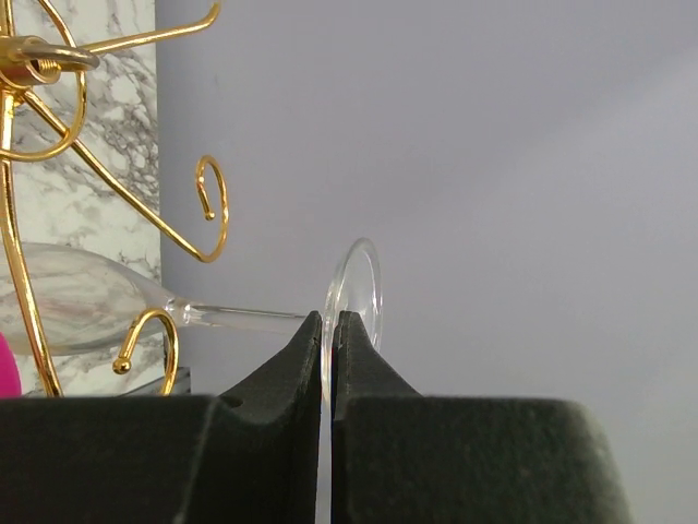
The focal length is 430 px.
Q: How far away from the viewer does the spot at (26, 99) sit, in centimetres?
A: From the viewpoint of this photo, the spot at (26, 99) is 13.3 centimetres away.
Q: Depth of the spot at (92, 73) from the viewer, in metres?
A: The spot at (92, 73) appears at a camera distance of 0.546 metres.
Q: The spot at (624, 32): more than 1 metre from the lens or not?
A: no
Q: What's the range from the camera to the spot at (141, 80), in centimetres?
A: The spot at (141, 80) lies at roughly 63.5 centimetres from the camera.
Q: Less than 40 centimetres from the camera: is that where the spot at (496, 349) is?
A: no
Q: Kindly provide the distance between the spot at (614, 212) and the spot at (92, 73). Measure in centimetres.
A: The spot at (92, 73) lies at a distance from the spot at (614, 212) of about 71.3 centimetres.
